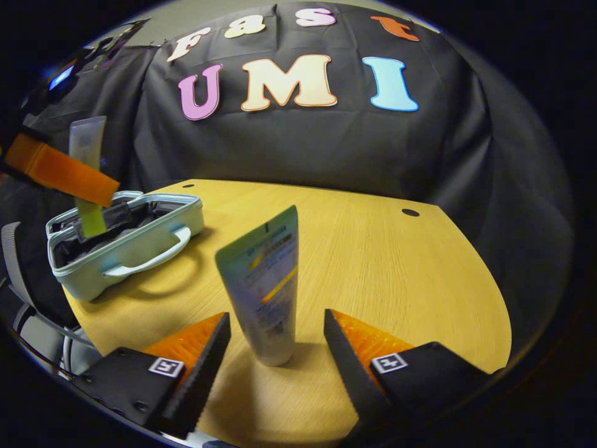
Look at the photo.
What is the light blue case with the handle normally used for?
Storing and carrying things
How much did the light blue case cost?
Can't tell from the photo
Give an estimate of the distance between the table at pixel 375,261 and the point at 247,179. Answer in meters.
The distance is about 0.646 metres.
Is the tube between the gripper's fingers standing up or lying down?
Standing upright
